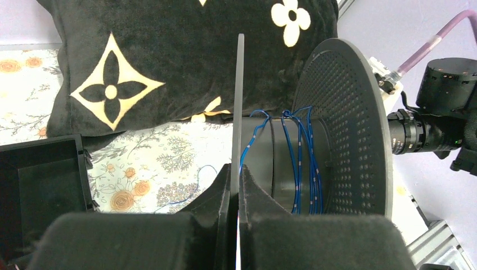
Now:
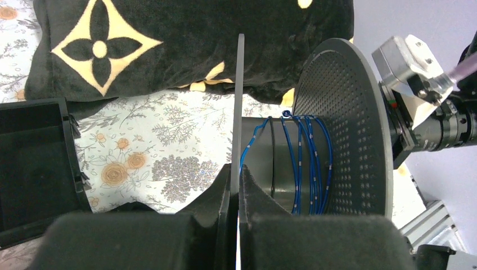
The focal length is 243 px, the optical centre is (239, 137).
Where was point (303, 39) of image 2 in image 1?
[292, 73]
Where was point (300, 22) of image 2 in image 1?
[287, 59]
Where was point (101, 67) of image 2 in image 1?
[112, 107]
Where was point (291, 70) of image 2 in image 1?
[284, 99]
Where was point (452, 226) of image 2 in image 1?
[458, 246]
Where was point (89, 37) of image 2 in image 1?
[102, 82]
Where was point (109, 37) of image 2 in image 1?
[119, 81]
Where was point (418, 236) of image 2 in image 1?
[422, 257]
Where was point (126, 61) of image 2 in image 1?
[133, 100]
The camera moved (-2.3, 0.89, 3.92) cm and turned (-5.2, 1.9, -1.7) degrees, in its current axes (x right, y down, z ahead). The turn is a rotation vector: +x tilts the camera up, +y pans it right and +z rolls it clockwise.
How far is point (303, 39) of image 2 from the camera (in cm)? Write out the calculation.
In image 1: (292, 73)
Lens distortion: small
With the camera's turn undone = (292, 73) rotated by (5.2, -1.9, 1.7) degrees = (287, 51)
Shift in x = 287 - 303 = -16 px
Pixels from centre = 287 - 239 = 48 px
Depth = (focal length × move right - pixels from centre × move ahead) / shift = (243 × (-2.3) - 48 × 3.92) / (-16) = (-558.9 - 188.16) / (-16) = -747.06 / (-16) = 46.7 cm
